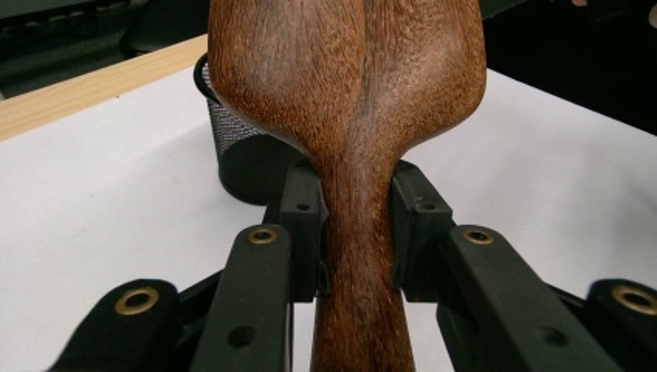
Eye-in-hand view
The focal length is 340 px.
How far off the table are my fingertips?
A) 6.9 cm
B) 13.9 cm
B
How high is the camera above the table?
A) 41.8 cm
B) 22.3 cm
B
